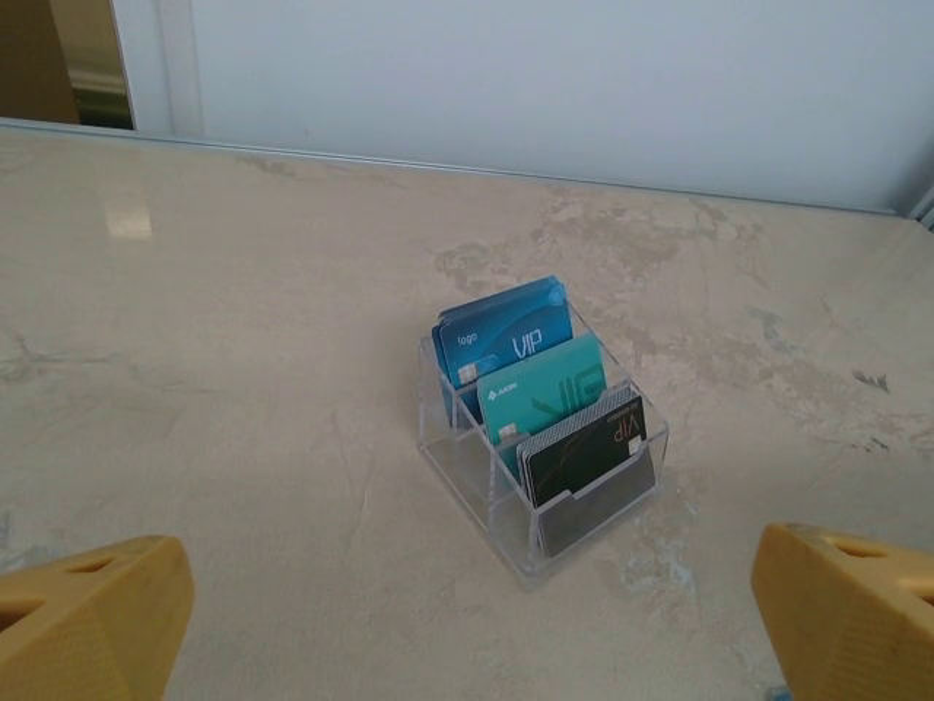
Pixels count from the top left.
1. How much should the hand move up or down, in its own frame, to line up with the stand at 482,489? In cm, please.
In the tool frame, the vertical correction needed to align with the stand at 482,489 is 11.2 cm down.
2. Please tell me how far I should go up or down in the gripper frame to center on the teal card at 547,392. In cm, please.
The up/down move of the end effector in its own frame that lines it up with the teal card at 547,392 is 8.0 cm down.
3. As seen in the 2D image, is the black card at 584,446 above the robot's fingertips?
Yep.
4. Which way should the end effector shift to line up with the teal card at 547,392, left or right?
I'd say right.
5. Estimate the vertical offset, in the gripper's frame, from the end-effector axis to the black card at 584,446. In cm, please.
It's 9.8 cm down.
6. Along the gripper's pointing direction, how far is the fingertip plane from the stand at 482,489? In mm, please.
It's 149 mm.
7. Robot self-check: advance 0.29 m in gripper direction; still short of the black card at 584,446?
Nope.
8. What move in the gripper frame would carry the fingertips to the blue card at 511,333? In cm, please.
The gripper should go 2.5 cm right, 5.6 cm down and 20.9 cm forward.
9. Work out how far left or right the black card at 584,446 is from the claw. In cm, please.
6.0 cm right.
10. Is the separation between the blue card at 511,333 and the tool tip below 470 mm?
Yep.
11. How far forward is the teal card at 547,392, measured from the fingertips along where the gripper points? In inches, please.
It's 7.4 in.
